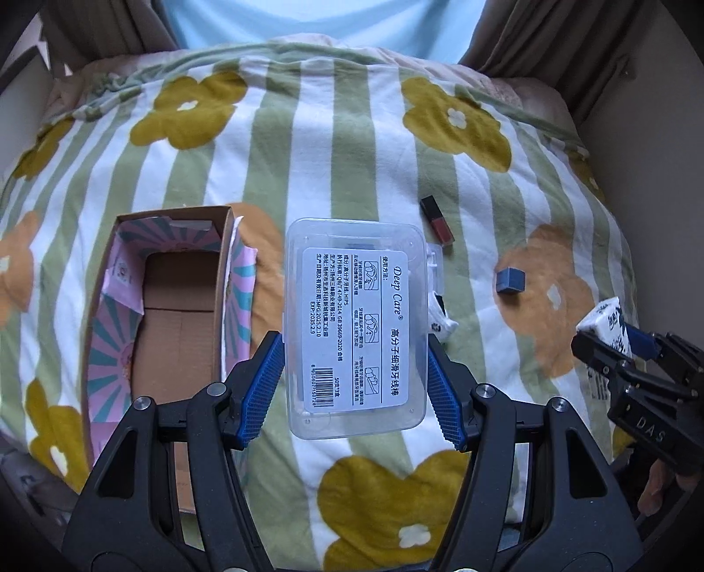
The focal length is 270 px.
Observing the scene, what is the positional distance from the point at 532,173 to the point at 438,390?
0.56 meters

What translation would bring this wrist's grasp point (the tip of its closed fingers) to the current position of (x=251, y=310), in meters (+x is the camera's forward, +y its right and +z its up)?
(0.191, -0.127, -0.017)

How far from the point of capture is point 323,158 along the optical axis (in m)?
0.41

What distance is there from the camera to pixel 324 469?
0.25m

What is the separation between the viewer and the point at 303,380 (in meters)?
0.08

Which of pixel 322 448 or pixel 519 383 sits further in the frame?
pixel 519 383

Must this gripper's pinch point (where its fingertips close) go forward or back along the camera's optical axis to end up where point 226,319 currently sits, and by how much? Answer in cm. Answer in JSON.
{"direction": "forward", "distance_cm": 11.1}

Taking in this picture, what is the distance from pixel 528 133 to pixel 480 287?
0.45 metres

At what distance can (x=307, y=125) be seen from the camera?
0.41 metres

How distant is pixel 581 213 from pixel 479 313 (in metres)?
0.35

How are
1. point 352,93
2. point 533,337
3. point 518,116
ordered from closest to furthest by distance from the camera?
point 533,337 → point 352,93 → point 518,116

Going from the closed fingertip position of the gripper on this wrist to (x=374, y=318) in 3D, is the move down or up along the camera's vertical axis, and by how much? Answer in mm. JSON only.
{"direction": "up", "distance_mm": 18}

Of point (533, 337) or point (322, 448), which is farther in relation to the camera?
point (533, 337)

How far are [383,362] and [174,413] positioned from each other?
72 mm

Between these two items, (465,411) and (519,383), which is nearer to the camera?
(465,411)

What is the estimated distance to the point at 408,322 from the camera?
9.5cm

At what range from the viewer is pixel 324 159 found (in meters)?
0.41

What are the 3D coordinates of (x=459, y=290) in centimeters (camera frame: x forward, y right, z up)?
(39.3, 16.4, -3.3)

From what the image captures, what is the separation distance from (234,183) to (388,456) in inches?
17.33

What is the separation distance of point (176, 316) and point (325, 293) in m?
0.31

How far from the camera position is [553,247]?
0.43 metres

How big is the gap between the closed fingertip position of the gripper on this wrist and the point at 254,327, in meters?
0.23

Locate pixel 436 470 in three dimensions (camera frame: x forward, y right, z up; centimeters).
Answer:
(25.0, 10.2, -24.4)

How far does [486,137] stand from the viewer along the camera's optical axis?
1.557ft

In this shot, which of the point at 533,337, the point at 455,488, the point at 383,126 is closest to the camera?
the point at 455,488

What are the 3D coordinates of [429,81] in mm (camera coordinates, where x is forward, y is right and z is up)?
(512, 183, 447)

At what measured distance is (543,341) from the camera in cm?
36.2
